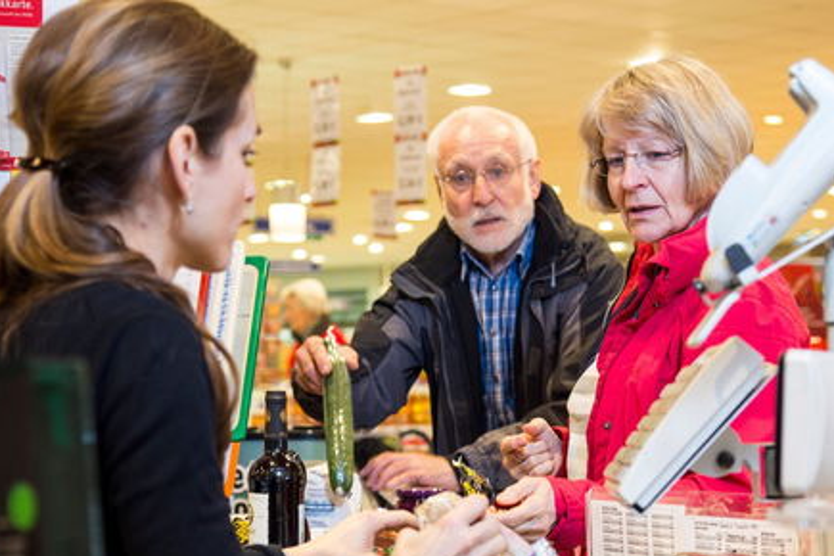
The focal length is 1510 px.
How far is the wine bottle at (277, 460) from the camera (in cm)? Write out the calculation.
Edges: (273, 390), (278, 547)
Real size ≈ 26.0 cm
Apparent size = √((278 - 273)² + (547 - 390)²) = 157 px
Distance = focal length · real size / apparent size = 1510 · 26.0 / 157 = 250.1 cm
